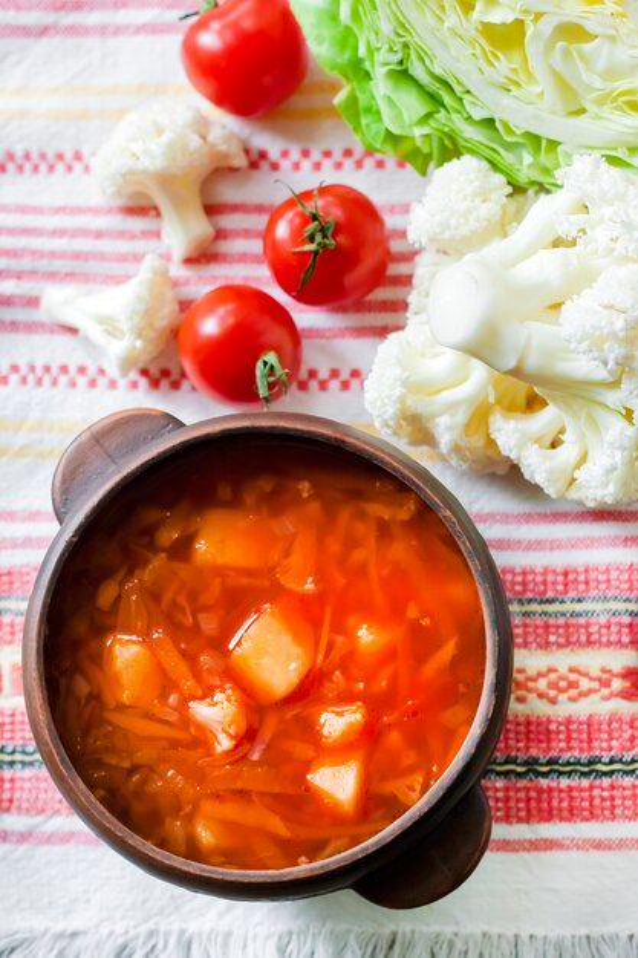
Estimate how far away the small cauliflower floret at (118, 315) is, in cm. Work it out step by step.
Endpoints: (43, 316), (171, 276)
Physical size ≈ 4.3 cm
Size in pixels = √((171 - 43)² + (316 - 276)²) = 134 px
Focal length ≈ 2560 px
Depth = focal length · physical size / size in pixels = 2560 · 4.3 / 134 = 82.1 cm
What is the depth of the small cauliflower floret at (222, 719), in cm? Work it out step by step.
Endpoints: (210, 695), (234, 750)
Physical size ≈ 1.8 cm
Size in pixels = √((234 - 210)² + (750 - 695)²) = 60 px
Depth = focal length · physical size / size in pixels = 2560 · 1.8 / 60 = 76.8 cm
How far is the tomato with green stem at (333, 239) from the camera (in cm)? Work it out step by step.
Endpoints: (263, 246), (389, 246)
Physical size ≈ 4.0 cm
Size in pixels = 389 - 263 = 126 px
Depth = focal length · physical size / size in pixels = 2560 · 4.0 / 126 = 81.3 cm
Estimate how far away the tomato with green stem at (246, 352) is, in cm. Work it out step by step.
Endpoints: (177, 344), (301, 344)
Physical size ≈ 3.9 cm
Size in pixels = 301 - 177 = 124 px
Depth = focal length · physical size / size in pixels = 2560 · 3.9 / 124 = 80.5 cm
